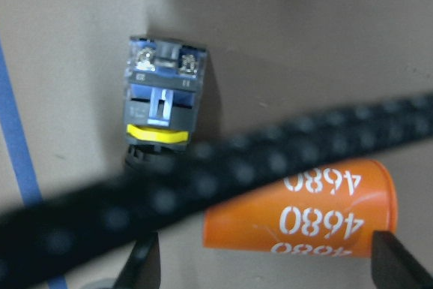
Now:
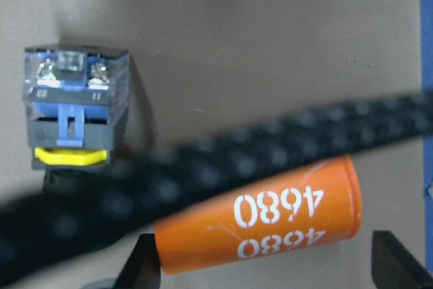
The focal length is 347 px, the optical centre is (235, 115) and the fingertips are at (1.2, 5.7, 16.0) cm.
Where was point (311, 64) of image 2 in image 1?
[372, 70]
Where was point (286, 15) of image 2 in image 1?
[353, 22]
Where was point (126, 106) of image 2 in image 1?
[200, 95]
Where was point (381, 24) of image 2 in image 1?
out of view
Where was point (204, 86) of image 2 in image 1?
[270, 83]
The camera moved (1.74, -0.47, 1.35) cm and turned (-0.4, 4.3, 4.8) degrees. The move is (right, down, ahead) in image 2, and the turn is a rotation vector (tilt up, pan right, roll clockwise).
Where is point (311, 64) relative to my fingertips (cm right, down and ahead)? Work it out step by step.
Same point in image 1: (372, 70)
Lens distortion: small
Corrected for the turn = (372, 70) rotated by (0.4, -4.3, -4.8) degrees = (339, 59)
Shift in x = 339 - 311 = 28 px
Pixels from centre = 339 - 235 = 104 px
Depth = (focal length · move right - pixels from centre · move ahead) / shift = (347 · 1.74 - 104 · 1.35) / 28 = (603.78 - 140.4) / 28 = 463.38 / 28 = 16.5 cm
Right of the camera = (x - centre x) · depth / focal length = (311 - 235) · 16.5 / 347 = 3.6 cm
Down from the camera = (y - centre y) · depth / focal length = (64 - 115) · 16.5 / 347 = -2.4 cm
Offset = (right, down, depth) - fingertips = (3.6, -2.4, 16.5) - (1.2, 5.7, 16.0) = (2.4, -8.1, 0.5) cm
Between the fingers? no
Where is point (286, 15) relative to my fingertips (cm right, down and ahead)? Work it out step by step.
Same point in image 1: (353, 22)
Lens distortion: small
Corrected for the turn = (353, 22) rotated by (0.4, -4.3, -4.8) degrees = (317, 13)
Shift in x = 317 - 286 = 31 px
Pixels from centre = 317 - 235 = 82 px
Depth = (focal length · move right - pixels from centre · move ahead) / shift = (347 · 1.74 - 82 · 1.35) / 31 = (603.78 - 110.7) / 31 = 493.08 / 31 = 15.9 cm
Right of the camera = (x - centre x) · depth / focal length = (286 - 235) · 15.9 / 347 = 2.3 cm
Down from the camera = (y - centre y) · depth / focal length = (15 - 115) · 15.9 / 347 = -4.6 cm
Offset = (right, down, depth) - fingertips = (2.3, -4.6, 15.9) - (1.2, 5.7, 16.0) = (1.1, -10.3, -0.1) cm
Between the fingers? no
